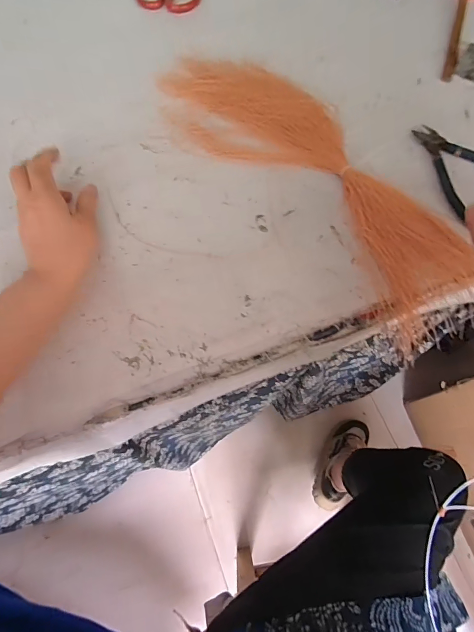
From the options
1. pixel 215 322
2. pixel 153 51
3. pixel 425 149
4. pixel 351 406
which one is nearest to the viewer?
pixel 215 322

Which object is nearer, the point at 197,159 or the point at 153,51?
the point at 197,159

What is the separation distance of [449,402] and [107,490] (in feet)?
2.971

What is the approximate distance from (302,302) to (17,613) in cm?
31.2

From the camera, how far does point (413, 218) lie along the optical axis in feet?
1.280

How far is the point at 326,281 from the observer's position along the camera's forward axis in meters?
0.375

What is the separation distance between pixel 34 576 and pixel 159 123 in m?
1.164

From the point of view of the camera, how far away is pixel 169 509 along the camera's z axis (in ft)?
3.340

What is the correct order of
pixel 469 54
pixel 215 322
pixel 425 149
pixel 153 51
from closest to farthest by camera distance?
pixel 215 322, pixel 425 149, pixel 469 54, pixel 153 51

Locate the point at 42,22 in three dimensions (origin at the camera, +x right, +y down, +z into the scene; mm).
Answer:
(-293, -445, 561)

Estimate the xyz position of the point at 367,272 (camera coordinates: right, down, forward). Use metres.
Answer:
(0.140, -0.046, 0.377)

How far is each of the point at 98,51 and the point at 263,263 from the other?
0.458 meters

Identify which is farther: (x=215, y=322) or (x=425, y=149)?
(x=425, y=149)

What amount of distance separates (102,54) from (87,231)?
370 mm

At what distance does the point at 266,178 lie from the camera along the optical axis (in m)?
0.426

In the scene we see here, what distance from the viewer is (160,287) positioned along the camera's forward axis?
37.5 centimetres

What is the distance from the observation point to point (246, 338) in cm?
35.2

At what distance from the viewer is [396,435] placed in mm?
1080

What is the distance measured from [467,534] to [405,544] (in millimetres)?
475

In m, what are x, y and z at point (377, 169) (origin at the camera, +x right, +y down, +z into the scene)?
(0.175, -0.181, 0.438)

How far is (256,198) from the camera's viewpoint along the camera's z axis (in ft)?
1.372

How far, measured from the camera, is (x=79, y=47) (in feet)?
1.832

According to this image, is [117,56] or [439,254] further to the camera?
[117,56]
